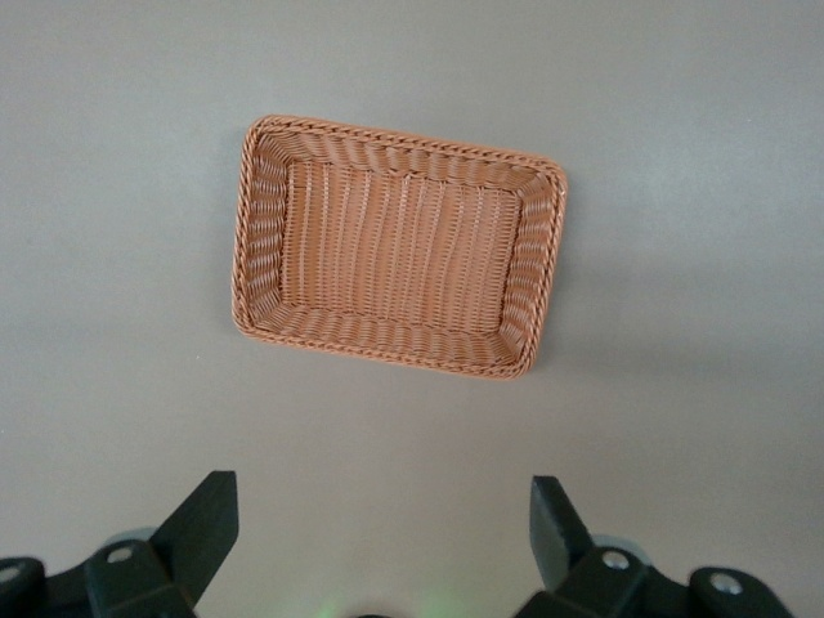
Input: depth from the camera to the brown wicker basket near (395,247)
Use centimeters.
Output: 59.6 cm.
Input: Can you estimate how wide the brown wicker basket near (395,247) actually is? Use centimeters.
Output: 24.3 cm.
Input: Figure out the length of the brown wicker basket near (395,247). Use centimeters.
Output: 34.4 cm.
